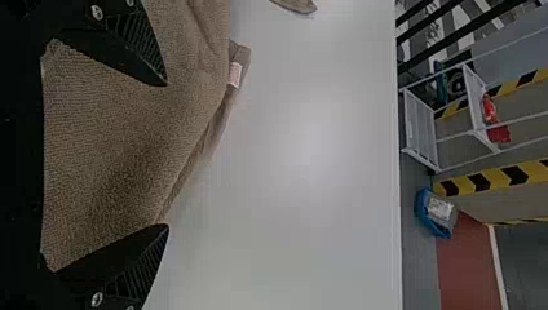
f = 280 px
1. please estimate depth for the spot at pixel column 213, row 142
about 255 mm
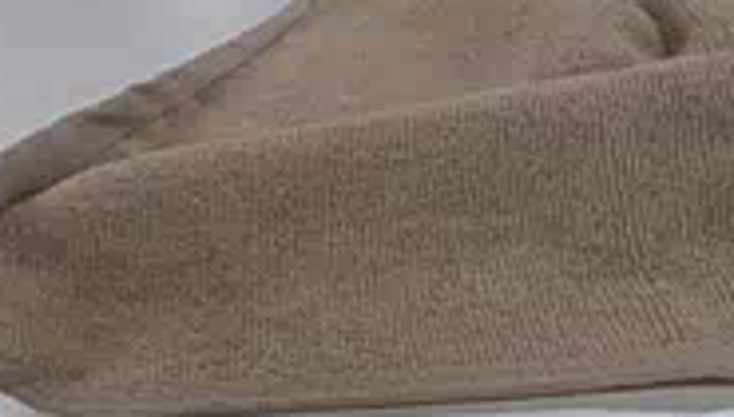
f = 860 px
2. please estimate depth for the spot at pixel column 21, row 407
about 214 mm
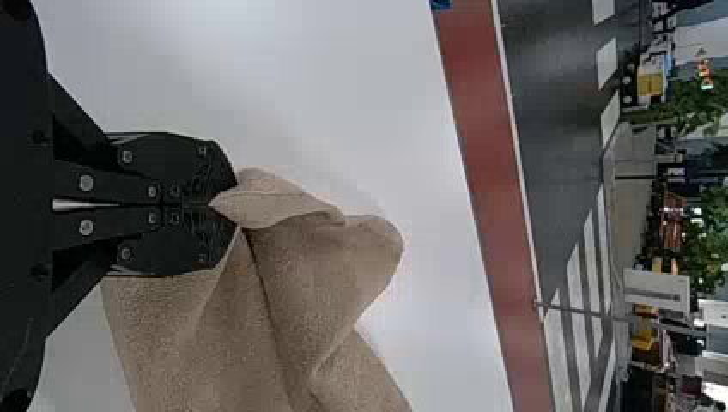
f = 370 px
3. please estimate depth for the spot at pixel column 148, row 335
about 212 mm
